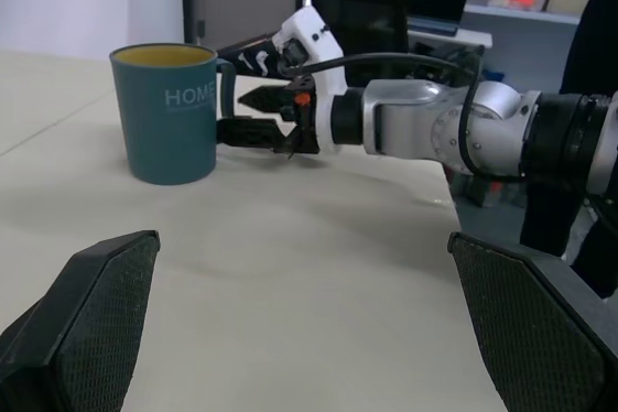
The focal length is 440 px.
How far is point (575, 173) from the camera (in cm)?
27.3
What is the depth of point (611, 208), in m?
0.264
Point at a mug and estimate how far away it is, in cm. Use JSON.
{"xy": [169, 115], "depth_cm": 33.2}
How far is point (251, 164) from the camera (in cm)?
39.3
